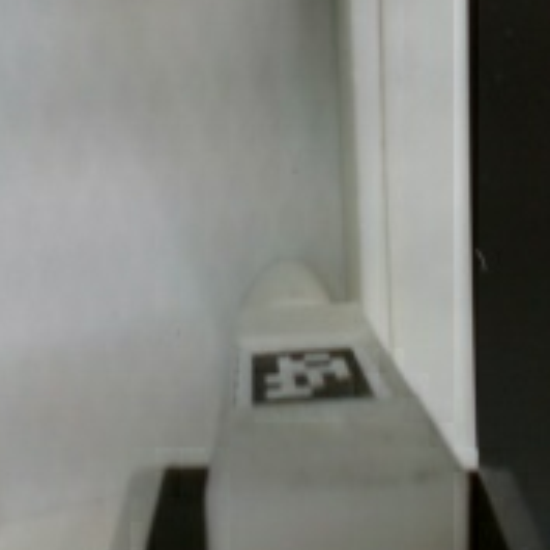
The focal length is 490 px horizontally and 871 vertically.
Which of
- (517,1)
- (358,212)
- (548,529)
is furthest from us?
(548,529)

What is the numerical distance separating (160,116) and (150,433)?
2.21 inches

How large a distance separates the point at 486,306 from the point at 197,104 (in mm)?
97

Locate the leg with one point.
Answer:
(312, 430)

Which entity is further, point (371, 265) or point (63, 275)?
point (63, 275)

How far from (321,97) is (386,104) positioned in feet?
0.10

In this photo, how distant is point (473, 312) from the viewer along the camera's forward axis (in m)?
0.15

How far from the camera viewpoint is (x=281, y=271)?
14.8 cm

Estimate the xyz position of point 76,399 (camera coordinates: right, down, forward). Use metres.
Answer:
(-0.062, 0.022, 0.155)

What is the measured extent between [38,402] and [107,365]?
22mm

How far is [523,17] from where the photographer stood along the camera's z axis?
5.70 inches

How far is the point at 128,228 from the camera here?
149 mm

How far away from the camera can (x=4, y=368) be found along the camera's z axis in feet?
0.50

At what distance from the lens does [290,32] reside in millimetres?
143

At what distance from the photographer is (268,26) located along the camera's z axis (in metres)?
0.14

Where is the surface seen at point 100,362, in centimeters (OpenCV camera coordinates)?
(-5.4, 1.5, 15.4)

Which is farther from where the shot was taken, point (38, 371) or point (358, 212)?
point (38, 371)

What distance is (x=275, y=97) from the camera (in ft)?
0.48
